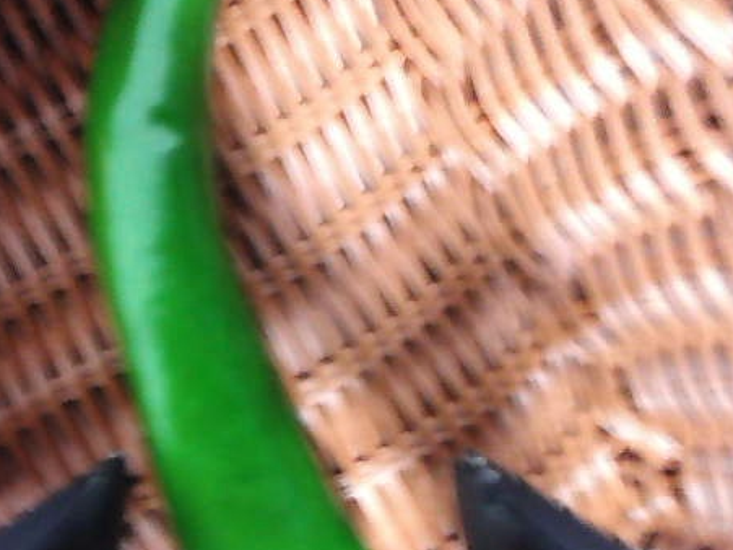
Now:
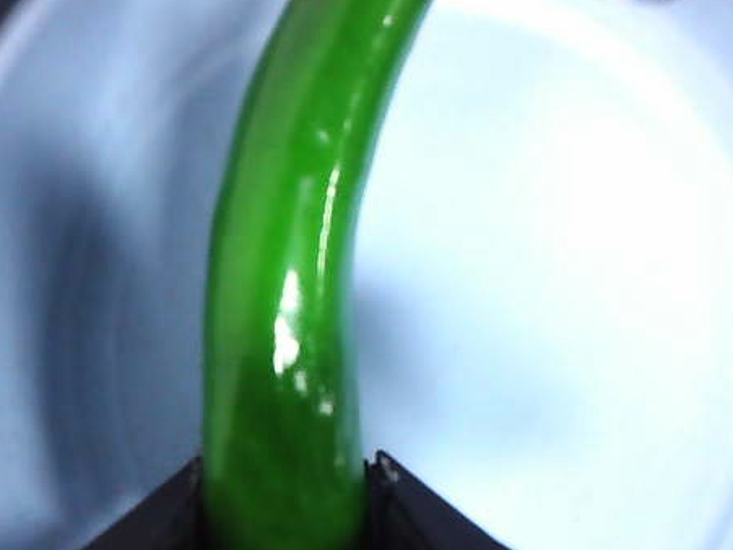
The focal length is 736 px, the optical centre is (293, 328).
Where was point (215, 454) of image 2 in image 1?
moved
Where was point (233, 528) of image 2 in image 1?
moved
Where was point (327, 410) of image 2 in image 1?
moved
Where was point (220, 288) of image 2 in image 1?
moved
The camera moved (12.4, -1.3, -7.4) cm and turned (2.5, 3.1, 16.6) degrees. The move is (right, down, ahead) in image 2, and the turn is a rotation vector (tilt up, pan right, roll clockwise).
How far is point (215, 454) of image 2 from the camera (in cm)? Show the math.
Match in image 1: it moved, so can't triangulate
Depth by eye ≈ 11.2 cm
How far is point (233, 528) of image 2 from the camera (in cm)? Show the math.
Match in image 1: it moved, so can't triangulate
Depth by eye ≈ 11.0 cm
